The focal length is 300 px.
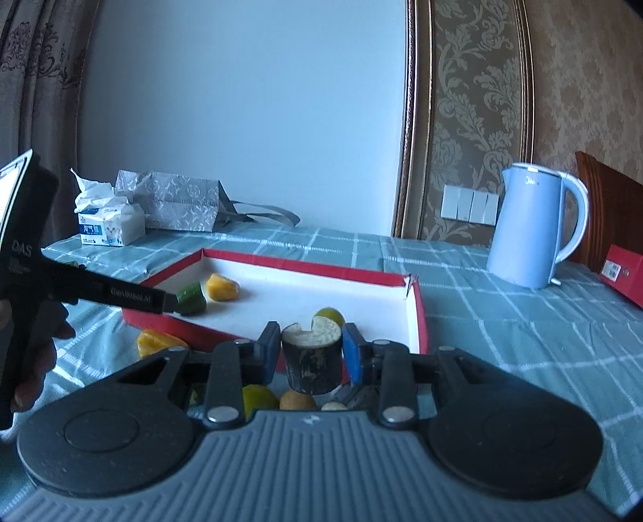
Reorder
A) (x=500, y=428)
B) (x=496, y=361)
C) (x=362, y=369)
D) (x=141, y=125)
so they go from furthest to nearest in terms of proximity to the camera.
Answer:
1. (x=141, y=125)
2. (x=496, y=361)
3. (x=362, y=369)
4. (x=500, y=428)

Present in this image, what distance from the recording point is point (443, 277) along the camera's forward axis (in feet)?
1.606

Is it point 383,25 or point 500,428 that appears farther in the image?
point 383,25

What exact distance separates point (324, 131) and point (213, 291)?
601 mm

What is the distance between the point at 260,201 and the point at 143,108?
576 millimetres

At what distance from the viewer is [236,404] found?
6.0 centimetres

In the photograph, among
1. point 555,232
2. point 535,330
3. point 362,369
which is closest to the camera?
point 362,369

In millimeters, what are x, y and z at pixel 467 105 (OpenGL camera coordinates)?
(424, 412, -657)

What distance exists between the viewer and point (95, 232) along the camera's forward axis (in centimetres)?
50.2

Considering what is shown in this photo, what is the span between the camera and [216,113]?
2.681ft

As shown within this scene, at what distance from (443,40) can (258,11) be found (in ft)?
1.839

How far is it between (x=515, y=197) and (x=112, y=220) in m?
0.787

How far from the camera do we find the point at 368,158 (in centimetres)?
78.0

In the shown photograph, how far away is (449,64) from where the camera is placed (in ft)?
2.062

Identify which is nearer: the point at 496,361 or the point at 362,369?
the point at 362,369

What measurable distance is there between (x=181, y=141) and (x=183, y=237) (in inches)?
17.65

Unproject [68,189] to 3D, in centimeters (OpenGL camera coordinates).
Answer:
(-96.2, 26.6, -87.0)

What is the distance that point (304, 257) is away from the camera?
1.775 feet

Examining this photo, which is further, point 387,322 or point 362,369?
point 387,322

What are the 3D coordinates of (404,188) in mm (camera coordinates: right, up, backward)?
(241, 177, -743)

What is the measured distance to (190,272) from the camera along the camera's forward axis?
0.412 m

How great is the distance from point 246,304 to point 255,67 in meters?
0.744

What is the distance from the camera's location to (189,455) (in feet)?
0.139
